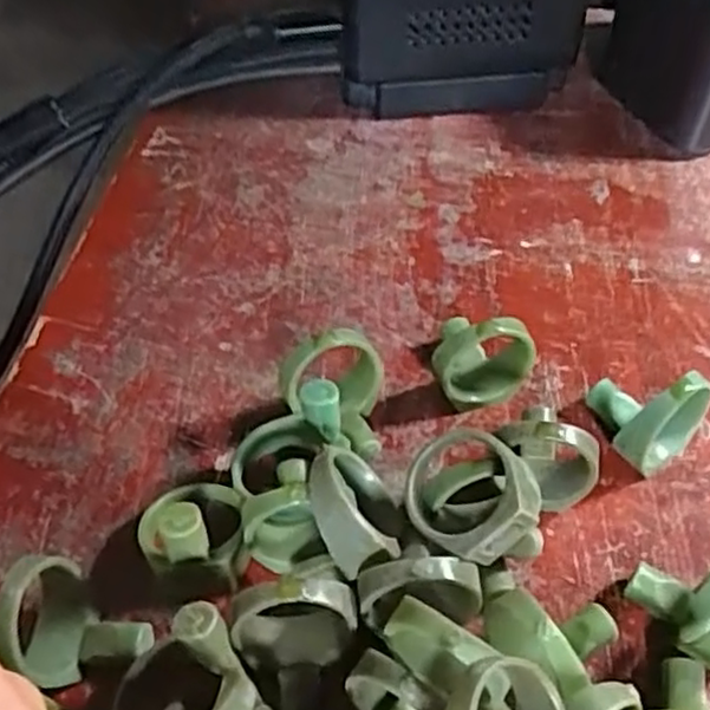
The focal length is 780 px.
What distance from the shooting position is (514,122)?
27.3 cm

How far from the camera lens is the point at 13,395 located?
20.3cm

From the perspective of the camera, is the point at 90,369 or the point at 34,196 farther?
the point at 34,196

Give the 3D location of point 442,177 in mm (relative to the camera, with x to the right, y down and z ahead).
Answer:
(28, -56, 256)

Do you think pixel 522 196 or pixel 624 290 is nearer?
pixel 624 290

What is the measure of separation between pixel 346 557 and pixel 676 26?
0.19 metres

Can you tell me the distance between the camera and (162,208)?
0.25 m

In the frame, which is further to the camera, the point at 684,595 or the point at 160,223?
the point at 160,223

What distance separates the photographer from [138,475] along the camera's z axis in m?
0.19

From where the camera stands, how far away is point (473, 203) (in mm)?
246

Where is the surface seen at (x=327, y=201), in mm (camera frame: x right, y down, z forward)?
(-8, -47, 249)

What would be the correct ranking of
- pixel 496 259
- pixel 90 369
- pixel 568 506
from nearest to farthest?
1. pixel 568 506
2. pixel 90 369
3. pixel 496 259

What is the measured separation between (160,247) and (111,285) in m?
0.02

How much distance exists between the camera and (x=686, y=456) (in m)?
0.18

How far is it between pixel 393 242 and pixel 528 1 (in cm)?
8.6

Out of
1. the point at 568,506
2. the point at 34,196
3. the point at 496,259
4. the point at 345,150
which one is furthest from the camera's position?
the point at 34,196

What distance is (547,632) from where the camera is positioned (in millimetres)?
132

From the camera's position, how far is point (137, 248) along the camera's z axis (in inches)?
9.31

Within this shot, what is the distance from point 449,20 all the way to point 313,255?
3.52 inches

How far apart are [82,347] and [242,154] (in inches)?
3.54

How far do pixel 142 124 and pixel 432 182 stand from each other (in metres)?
0.10

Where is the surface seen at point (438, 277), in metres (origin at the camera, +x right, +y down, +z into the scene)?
(0.024, -0.022, 0.226)

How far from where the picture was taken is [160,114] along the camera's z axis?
277 mm
